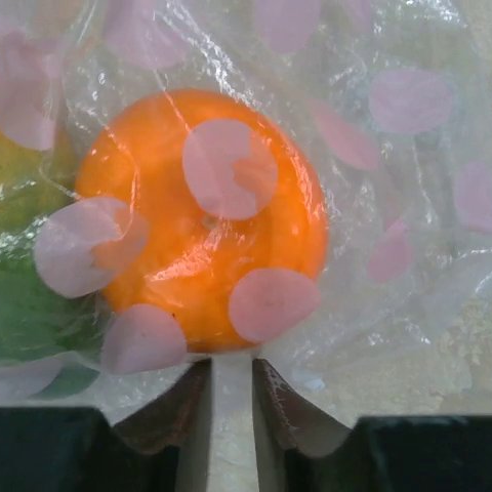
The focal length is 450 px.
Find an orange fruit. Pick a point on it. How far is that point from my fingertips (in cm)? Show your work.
Where the fingertips would meet: pixel (231, 361), depth: about 14.6 cm
Orange fruit: pixel (207, 246), depth: about 11.2 cm
Forward = object depth - fingertip depth = 11.2 - 14.6 = -3.4 cm
Right of the fingertips: about -0.5 cm
Down from the fingertips: about -3.7 cm
Distance = sqrt(forward^2 + right^2 + down^2) = sqrt((-3.4)^2 + (-0.5)^2 + (-3.7)^2) = 5.0 cm
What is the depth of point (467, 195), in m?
0.19
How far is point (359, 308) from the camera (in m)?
0.19
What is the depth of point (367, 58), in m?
0.17
